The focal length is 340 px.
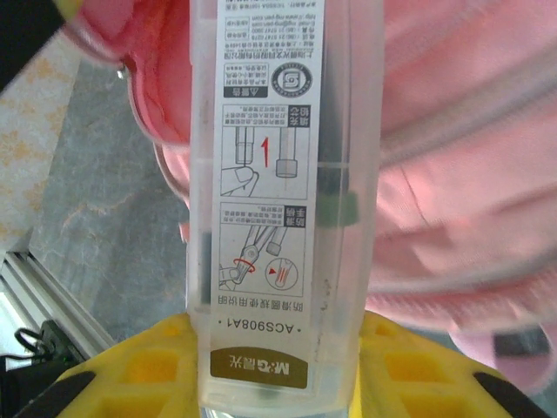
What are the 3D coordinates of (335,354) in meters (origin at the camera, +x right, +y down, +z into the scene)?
(0.012, 0.035, 0.079)

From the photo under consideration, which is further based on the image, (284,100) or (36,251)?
(36,251)

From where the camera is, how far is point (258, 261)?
0.078 metres

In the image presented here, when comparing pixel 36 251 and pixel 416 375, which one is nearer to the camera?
pixel 416 375

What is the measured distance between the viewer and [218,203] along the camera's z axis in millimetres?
80

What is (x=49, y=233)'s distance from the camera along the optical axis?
0.514 metres

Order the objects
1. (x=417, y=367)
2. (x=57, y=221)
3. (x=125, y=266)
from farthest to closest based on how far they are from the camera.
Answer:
(x=57, y=221) → (x=125, y=266) → (x=417, y=367)

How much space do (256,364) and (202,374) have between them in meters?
0.014

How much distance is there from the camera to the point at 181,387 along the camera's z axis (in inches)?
2.38

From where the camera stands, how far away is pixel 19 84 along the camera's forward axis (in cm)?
53.7

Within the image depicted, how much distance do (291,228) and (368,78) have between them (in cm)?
3.8

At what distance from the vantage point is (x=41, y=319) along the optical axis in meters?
0.492

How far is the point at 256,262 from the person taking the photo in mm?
78

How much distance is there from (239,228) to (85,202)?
1.513 feet

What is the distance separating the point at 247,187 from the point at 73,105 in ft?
1.847

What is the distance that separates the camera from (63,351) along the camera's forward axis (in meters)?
0.418

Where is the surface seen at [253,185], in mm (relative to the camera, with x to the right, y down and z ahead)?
(-6, -5, 78)

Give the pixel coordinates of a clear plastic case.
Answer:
(278, 157)
